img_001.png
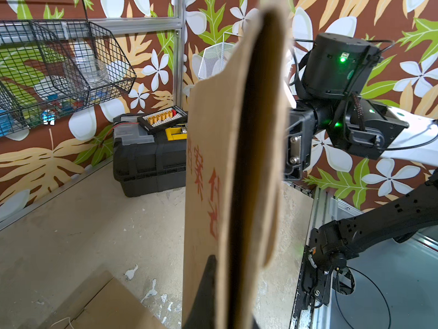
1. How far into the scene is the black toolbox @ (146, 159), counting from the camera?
The distance from the camera to the black toolbox @ (146, 159) is 50 cm.
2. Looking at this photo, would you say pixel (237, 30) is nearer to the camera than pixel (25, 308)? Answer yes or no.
no
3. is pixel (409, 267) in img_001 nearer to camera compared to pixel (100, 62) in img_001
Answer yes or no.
no
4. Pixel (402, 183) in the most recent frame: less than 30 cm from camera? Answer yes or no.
no
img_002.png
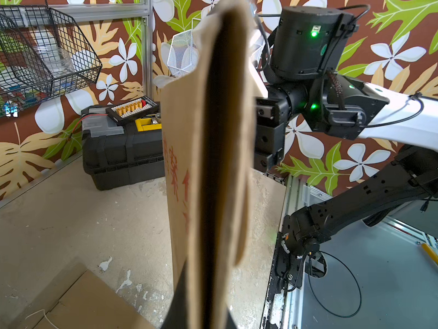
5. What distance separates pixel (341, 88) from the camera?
Pixel (341, 88) is at a depth of 24 cm.
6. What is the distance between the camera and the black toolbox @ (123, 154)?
From the lens, the black toolbox @ (123, 154) is about 48 cm away.
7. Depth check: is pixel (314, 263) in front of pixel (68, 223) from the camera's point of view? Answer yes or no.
no
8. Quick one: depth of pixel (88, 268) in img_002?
In camera coordinates, pixel (88, 268) in img_002 has a depth of 41 cm.
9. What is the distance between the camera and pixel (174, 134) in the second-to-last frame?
Seen from the camera, pixel (174, 134) in the second-to-last frame lies at a depth of 55 cm.
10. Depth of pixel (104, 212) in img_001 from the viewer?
The camera depth at pixel (104, 212) in img_001 is 54 cm.
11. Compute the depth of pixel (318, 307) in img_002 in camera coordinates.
From the lens, pixel (318, 307) in img_002 is about 50 cm away.
